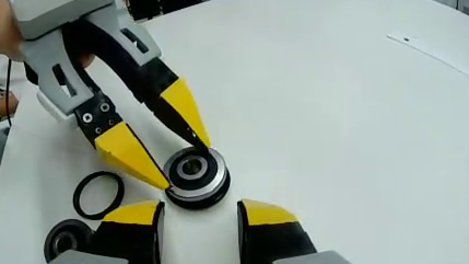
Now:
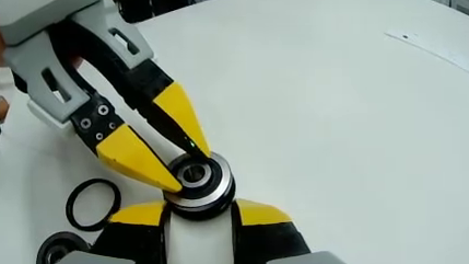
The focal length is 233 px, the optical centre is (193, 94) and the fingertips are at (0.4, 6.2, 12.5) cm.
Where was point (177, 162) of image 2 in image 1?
[179, 155]
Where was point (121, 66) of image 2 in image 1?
[132, 63]
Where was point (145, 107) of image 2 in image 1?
[153, 101]
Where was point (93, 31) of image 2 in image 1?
[106, 30]
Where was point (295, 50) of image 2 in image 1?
[297, 52]
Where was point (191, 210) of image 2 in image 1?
[188, 200]
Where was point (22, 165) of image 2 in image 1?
[32, 156]
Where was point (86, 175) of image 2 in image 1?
[93, 167]
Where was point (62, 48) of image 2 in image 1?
[74, 46]
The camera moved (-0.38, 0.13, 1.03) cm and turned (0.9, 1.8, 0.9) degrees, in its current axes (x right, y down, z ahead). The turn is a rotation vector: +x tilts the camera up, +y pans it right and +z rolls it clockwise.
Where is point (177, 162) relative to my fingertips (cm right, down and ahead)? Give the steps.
Same point in image 1: (179, 155)
Lens distortion: small
With the camera's turn undone = (179, 155) rotated by (-0.9, -1.8, -0.9) degrees = (173, 159)
Disparity in x = 173 − 177 = -4 px, too small to triangulate
Estimated depth ≈ 13.7 cm
Right of the camera ≈ -0.9 cm
Down from the camera ≈ 4.2 cm
Offset = (right, down, depth) − fingertips = (-0.9, 4.2, 13.7) − (0.4, 6.2, 12.5) = (-1.3, -2.0, 1.2) cm
Would the fingertips close on that exact spot? no
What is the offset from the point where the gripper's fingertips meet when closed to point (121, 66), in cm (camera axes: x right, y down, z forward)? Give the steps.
Same point in image 1: (132, 63)
Lens distortion: small
With the camera's turn undone = (132, 63) rotated by (-0.9, -1.8, -0.9) degrees = (124, 67)
Disparity in x = 124 − 121 = 3 px, too small to triangulate
Estimated depth ≈ 13.4 cm
Right of the camera ≈ -4.3 cm
Down from the camera ≈ -1.7 cm
Offset = (right, down, depth) − fingertips = (-4.3, -1.7, 13.4) − (0.4, 6.2, 12.5) = (-4.7, -7.9, 0.9) cm
Would the fingertips close on that exact spot? no
